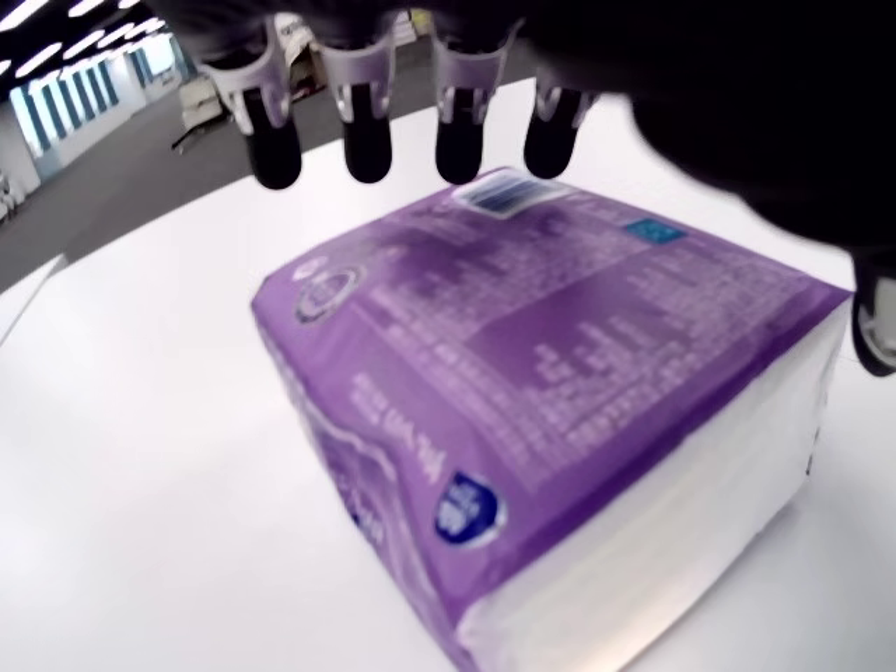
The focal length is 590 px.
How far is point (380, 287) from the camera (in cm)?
13.4
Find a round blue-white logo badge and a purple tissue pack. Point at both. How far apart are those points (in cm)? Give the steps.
Round blue-white logo badge: pixel (468, 508), depth ≈ 8.2 cm
Purple tissue pack: pixel (560, 408), depth ≈ 9.1 cm
Gap in the image plane ≈ 2.0 cm
Depth gap = 9.1 - 8.2 = 0.9 cm
Total distance = √(gap in the image plane² + depth gap²) = √(2.0² + 0.9²) = 2.2 cm
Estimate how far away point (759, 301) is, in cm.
10.1
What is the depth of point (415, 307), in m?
0.124
